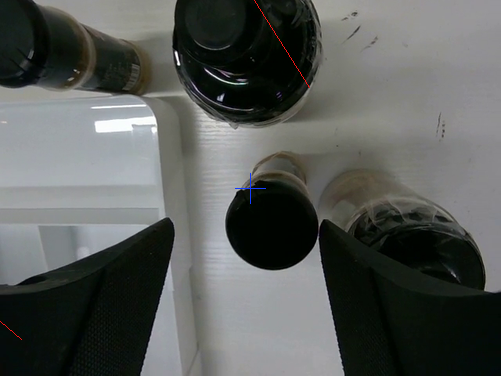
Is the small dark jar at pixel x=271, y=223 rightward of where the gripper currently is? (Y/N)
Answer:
Y.
